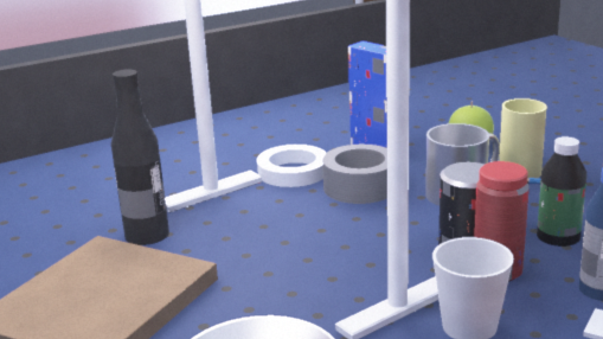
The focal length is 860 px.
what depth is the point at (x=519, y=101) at 4.3 ft
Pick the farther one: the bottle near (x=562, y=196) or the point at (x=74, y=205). the point at (x=74, y=205)
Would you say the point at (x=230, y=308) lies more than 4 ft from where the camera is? no
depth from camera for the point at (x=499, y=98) 5.4 ft
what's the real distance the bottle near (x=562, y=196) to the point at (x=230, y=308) 1.4 ft
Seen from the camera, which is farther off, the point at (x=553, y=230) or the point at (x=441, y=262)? the point at (x=553, y=230)
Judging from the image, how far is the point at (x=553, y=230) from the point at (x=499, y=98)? 1.9 ft
